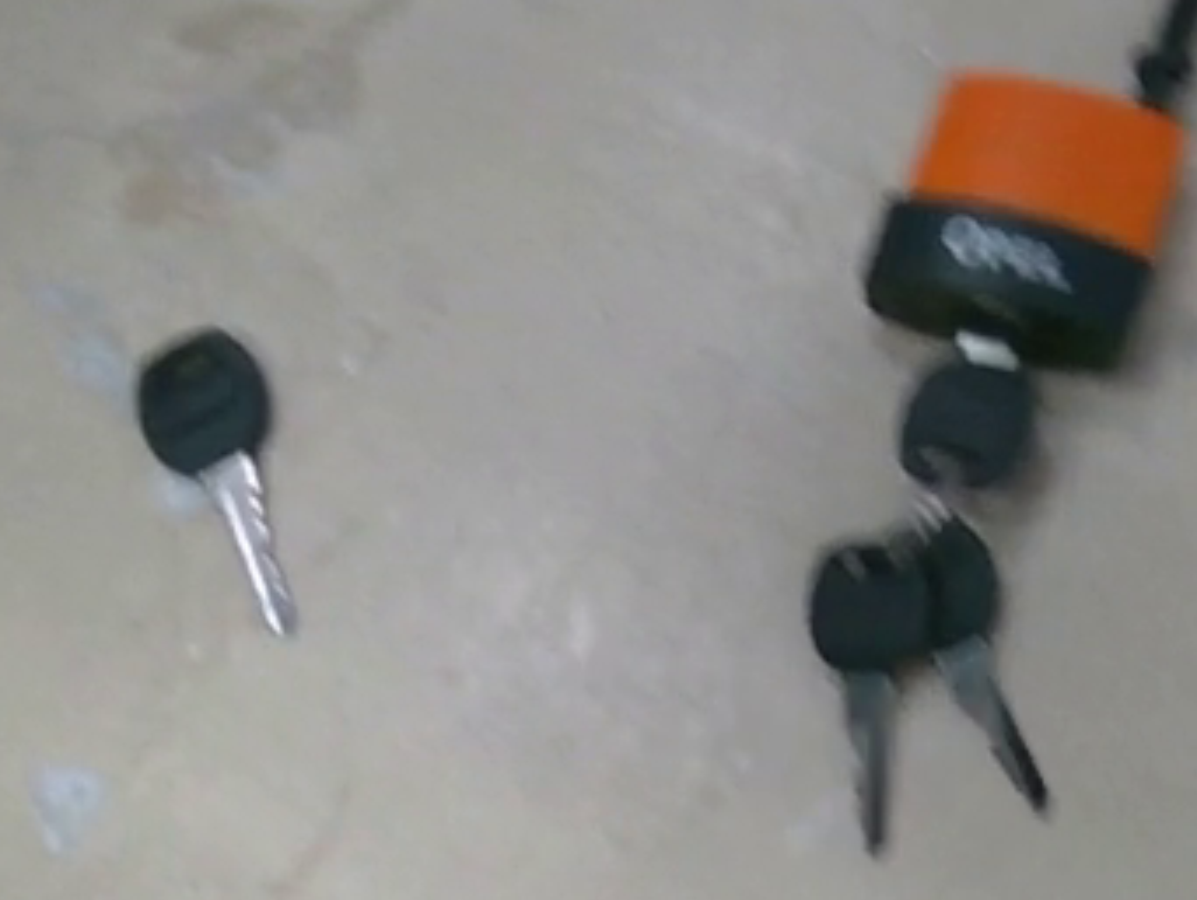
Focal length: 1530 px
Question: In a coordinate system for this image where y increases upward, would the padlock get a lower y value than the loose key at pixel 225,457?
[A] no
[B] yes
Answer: [A] no

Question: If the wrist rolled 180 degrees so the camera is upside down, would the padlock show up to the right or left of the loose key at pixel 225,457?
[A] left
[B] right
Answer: [A] left

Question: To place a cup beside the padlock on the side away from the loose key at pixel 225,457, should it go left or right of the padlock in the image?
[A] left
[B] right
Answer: [B] right

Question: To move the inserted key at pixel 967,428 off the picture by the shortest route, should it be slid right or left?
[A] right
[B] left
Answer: [A] right

